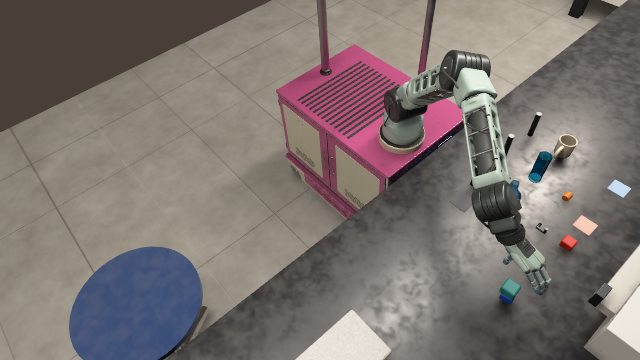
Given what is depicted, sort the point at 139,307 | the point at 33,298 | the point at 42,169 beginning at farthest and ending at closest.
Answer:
the point at 42,169 > the point at 33,298 > the point at 139,307

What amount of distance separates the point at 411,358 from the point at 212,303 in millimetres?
1251

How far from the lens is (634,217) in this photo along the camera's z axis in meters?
1.32

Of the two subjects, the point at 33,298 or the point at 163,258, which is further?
the point at 33,298

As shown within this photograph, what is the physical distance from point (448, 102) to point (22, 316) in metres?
2.25

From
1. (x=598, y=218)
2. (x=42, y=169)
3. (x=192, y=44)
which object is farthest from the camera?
(x=192, y=44)

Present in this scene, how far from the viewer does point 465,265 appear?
4.113 ft

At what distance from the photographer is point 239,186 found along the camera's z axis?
99.99 inches

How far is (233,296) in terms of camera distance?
6.950ft

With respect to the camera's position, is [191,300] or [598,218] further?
[191,300]

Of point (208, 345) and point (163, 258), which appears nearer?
point (208, 345)

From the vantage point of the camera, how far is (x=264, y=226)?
7.735 feet

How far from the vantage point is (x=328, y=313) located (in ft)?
3.91

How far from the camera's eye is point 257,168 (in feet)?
8.59

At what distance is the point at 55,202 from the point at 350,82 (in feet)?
6.02

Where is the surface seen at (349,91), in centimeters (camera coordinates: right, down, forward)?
(13.8, -41.3, 205.7)

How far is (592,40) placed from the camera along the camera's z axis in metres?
1.86

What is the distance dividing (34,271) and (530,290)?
2316 mm

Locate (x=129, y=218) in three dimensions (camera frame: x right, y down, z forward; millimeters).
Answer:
(-1057, 214, 2446)

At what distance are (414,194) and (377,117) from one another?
60.9 centimetres

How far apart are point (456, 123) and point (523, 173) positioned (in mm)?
499

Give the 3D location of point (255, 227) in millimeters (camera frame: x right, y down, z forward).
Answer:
(-345, 254, 2357)

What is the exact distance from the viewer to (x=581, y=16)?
3.37 m
